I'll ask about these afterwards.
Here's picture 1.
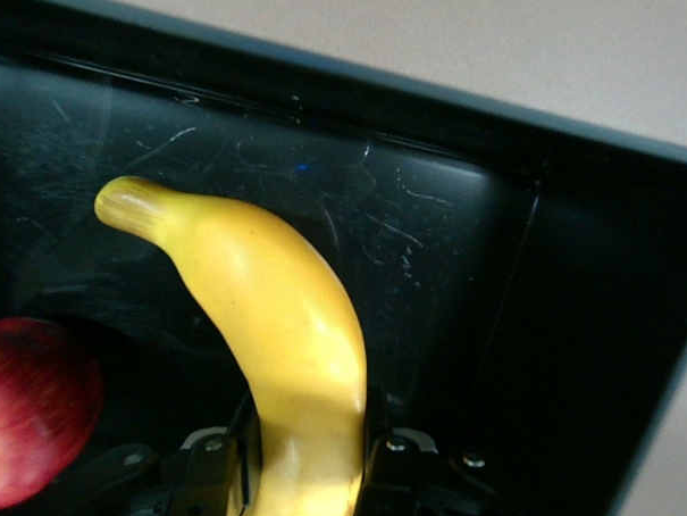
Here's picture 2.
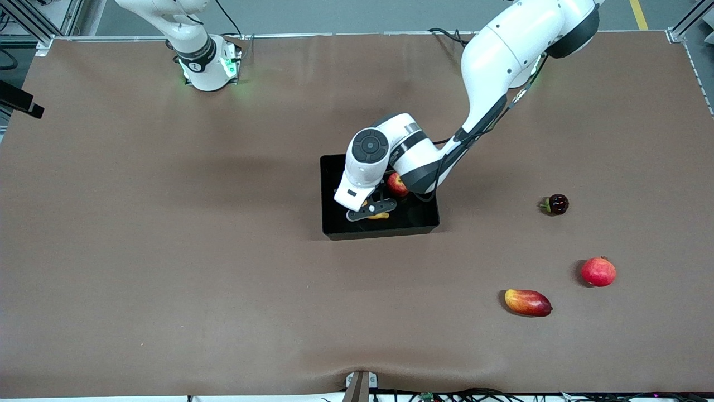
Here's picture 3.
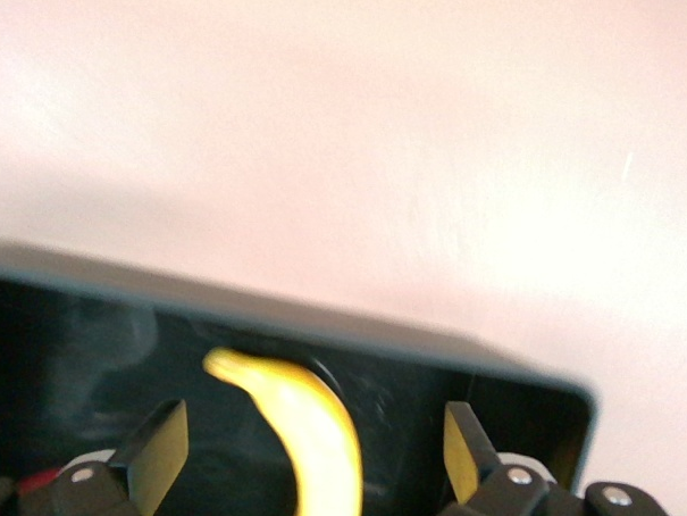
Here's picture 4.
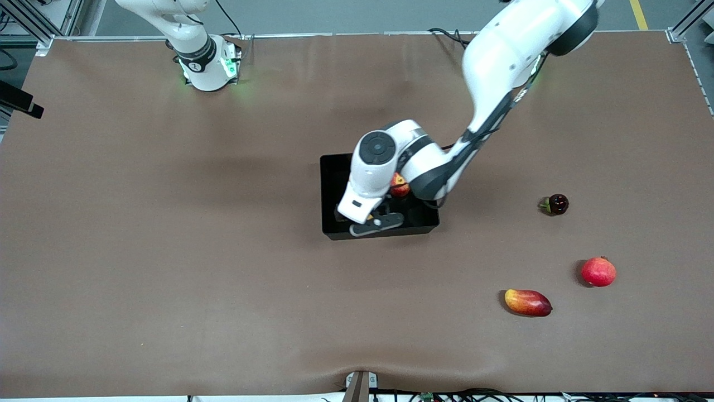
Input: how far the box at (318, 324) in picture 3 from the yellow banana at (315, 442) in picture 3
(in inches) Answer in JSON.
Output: {"value_in": 2.7}
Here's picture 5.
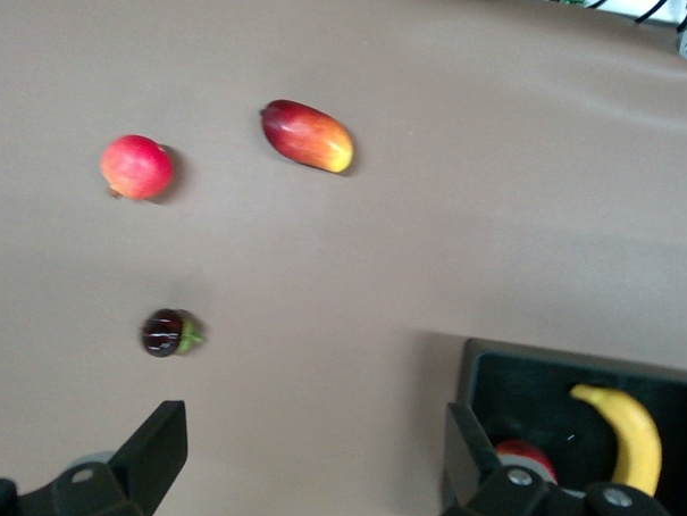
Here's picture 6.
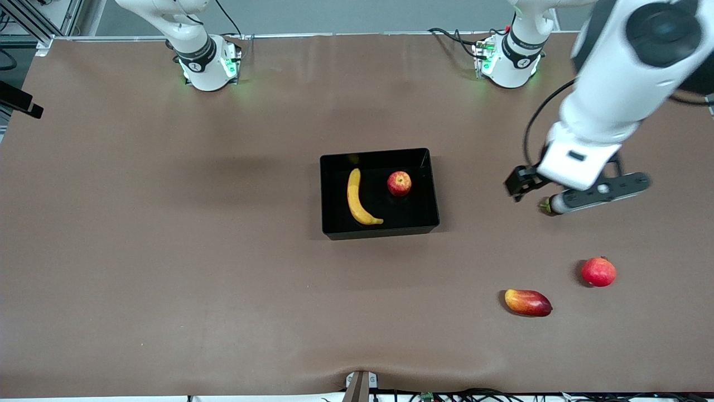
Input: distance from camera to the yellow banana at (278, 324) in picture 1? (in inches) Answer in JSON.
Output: {"value_in": 5.0}
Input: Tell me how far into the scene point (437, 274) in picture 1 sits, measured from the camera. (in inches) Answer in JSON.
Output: {"value_in": 8.7}
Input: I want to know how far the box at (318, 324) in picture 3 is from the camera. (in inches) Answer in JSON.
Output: {"value_in": 10.7}
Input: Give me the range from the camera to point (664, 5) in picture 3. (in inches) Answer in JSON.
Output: {"value_in": 10.7}
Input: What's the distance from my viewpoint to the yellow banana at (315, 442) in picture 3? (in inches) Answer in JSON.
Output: {"value_in": 9.7}
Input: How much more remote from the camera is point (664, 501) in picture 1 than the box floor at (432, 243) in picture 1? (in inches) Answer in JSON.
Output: {"value_in": 1.8}
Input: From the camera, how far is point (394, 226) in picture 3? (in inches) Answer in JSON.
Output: {"value_in": 10.6}
